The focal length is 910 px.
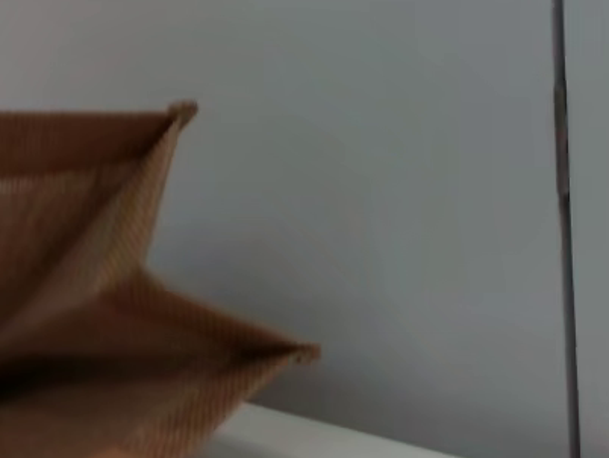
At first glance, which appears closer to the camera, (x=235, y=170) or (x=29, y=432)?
(x=29, y=432)

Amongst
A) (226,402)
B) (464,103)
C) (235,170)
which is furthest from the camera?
(235,170)

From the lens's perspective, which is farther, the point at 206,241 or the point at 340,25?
the point at 206,241

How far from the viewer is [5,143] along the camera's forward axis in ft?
0.97

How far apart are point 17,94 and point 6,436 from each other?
266mm

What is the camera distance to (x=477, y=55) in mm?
367

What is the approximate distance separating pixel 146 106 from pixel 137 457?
9.76 inches

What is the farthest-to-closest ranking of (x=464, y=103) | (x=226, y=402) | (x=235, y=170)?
(x=235, y=170) → (x=464, y=103) → (x=226, y=402)

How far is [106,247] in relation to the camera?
30.7cm

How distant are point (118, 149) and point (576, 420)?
0.22 meters

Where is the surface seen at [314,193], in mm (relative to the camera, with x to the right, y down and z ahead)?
(5, -17, 436)

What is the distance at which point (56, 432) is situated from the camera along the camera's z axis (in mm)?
334

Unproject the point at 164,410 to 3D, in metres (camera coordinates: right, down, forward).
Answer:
(-0.048, 0.062, 0.316)

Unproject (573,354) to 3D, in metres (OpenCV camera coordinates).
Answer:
(0.109, 0.050, 0.382)

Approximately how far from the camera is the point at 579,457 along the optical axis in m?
0.39

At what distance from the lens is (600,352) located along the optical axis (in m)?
0.38

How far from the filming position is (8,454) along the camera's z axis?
0.33 m

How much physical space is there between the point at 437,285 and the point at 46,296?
0.552 feet

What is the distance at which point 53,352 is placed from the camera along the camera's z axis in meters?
0.35

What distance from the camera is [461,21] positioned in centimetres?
36.7

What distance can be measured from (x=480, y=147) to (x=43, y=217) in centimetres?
17.6

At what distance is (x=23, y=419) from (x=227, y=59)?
0.19 meters

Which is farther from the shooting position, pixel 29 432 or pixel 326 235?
pixel 326 235
